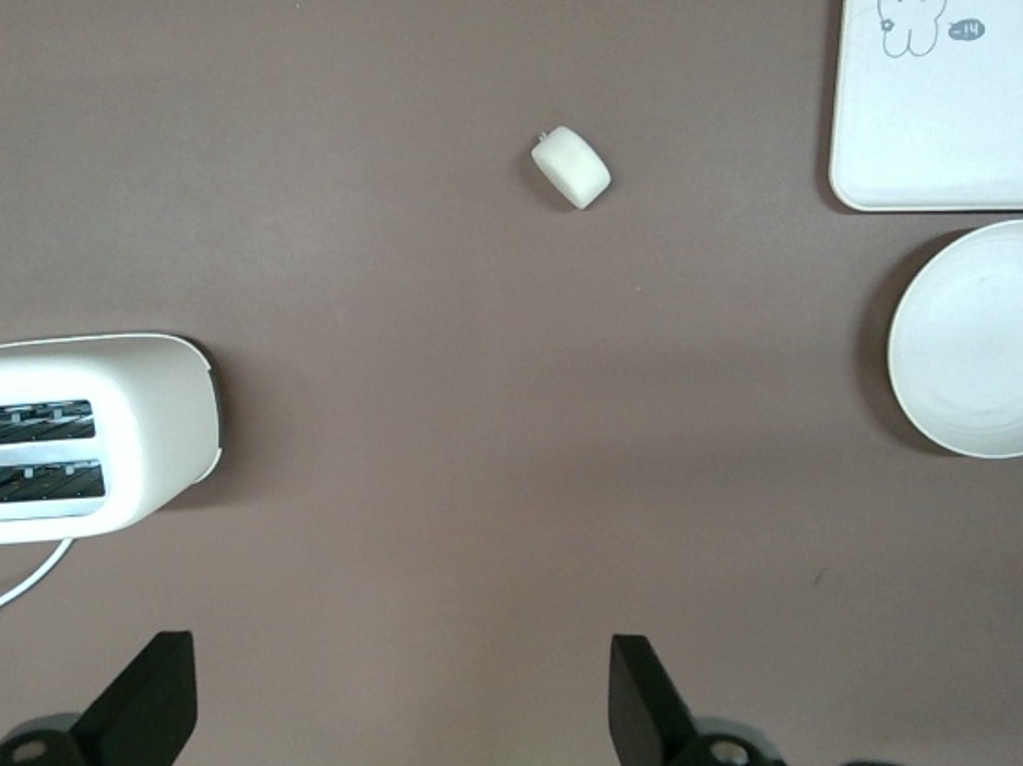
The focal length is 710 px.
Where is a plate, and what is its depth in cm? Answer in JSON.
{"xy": [969, 341], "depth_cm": 60.3}
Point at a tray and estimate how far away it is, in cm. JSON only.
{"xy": [932, 111], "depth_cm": 57.0}
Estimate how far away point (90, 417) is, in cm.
49.8
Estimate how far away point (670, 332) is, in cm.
60.8
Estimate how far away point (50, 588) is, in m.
0.656
